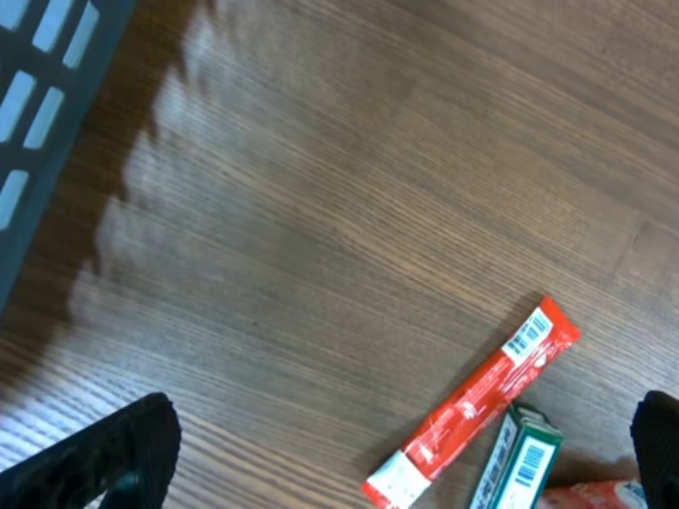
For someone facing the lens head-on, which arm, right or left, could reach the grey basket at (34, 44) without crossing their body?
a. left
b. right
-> b
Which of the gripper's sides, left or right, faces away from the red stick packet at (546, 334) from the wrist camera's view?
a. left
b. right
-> a
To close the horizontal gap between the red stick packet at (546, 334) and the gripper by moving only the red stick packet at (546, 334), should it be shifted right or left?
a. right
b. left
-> b
